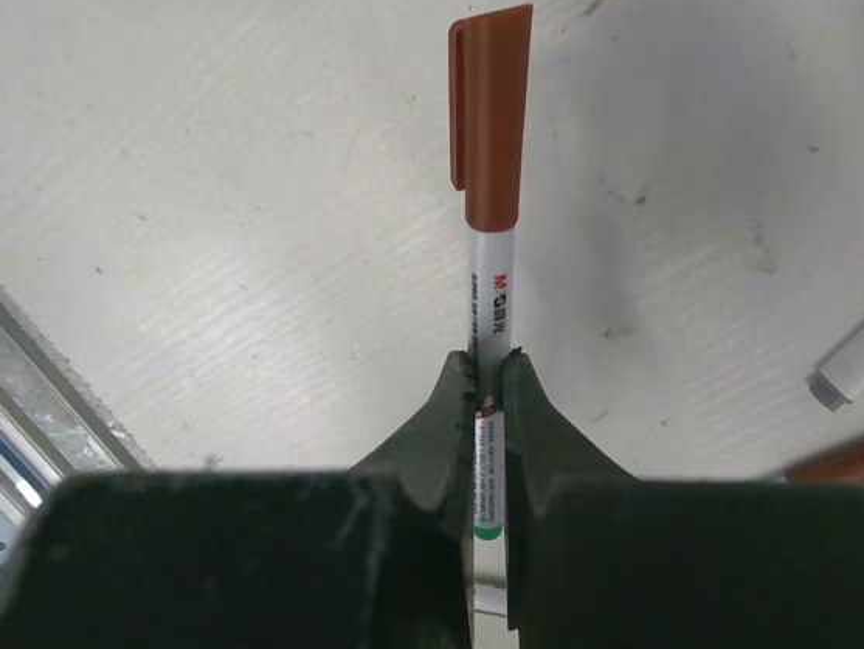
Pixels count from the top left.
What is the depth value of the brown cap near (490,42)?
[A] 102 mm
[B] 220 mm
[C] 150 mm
[A]
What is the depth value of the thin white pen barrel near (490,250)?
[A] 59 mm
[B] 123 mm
[B]
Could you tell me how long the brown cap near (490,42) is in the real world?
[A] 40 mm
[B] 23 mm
[A]
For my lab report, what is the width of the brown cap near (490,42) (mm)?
14 mm
